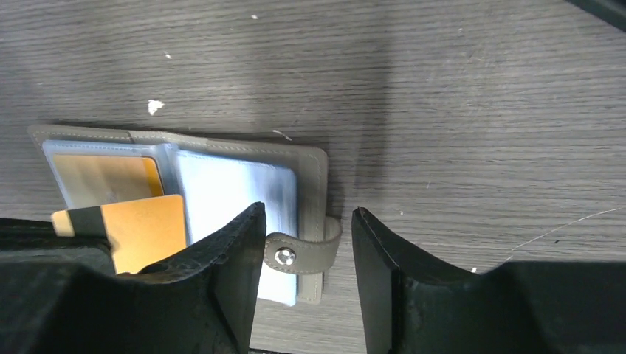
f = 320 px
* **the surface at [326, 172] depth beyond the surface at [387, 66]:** 3 centimetres
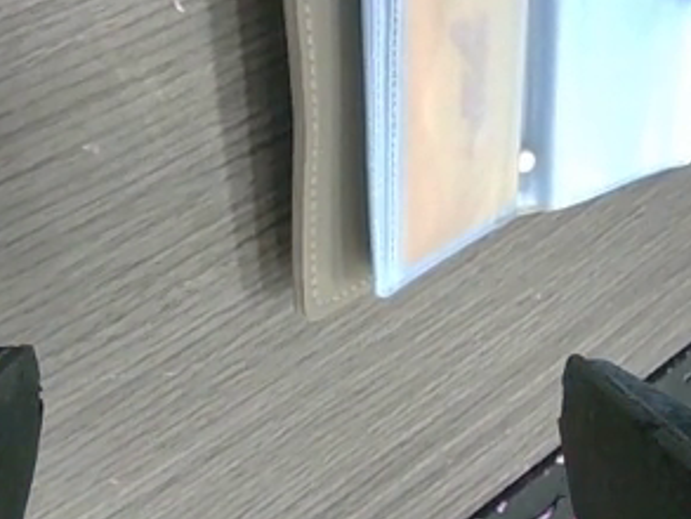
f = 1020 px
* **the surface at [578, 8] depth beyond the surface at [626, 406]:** 13 centimetres
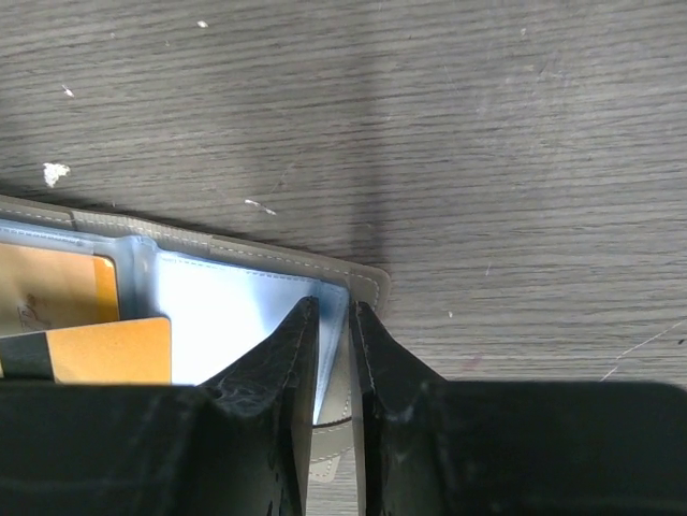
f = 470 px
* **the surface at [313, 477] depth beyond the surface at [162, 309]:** 5 centimetres
